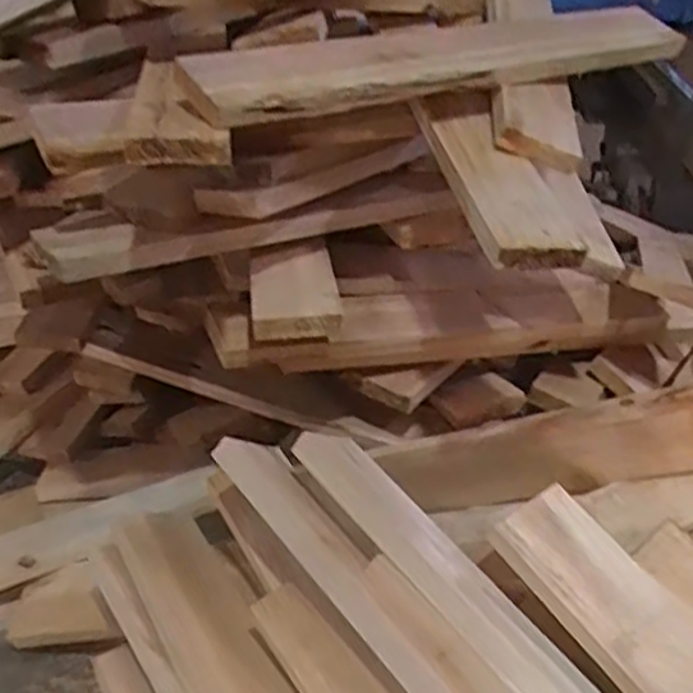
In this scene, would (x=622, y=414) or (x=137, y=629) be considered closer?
(x=137, y=629)

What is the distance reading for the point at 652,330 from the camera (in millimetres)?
892

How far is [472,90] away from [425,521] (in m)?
0.34

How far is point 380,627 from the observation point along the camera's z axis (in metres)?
0.53

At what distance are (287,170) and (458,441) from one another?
0.28 metres

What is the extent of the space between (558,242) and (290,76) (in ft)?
0.72

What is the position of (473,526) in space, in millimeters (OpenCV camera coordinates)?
(99, 140, 636)

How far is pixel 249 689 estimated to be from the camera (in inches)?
21.54

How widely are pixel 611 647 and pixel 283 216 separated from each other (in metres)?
0.39

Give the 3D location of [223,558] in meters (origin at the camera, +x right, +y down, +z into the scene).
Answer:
(-0.101, 0.173, 0.662)

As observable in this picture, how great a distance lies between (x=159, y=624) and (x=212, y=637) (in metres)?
0.04

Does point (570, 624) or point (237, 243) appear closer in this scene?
point (570, 624)

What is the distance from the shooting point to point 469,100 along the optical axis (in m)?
0.67

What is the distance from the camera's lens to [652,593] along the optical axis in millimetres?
544

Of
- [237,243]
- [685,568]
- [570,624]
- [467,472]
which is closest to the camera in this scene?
[570,624]

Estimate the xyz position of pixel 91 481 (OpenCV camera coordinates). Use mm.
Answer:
(-276, 146, 874)

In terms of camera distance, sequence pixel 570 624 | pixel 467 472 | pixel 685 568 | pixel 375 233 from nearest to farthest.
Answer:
pixel 570 624 < pixel 685 568 < pixel 467 472 < pixel 375 233

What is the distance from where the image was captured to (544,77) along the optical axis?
2.272 ft

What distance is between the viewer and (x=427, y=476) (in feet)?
2.40

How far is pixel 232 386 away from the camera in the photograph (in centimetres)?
90.0

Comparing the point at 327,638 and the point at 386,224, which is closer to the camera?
the point at 327,638

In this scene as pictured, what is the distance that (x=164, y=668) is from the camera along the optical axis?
1.852 ft

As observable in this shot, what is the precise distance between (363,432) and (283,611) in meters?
0.26
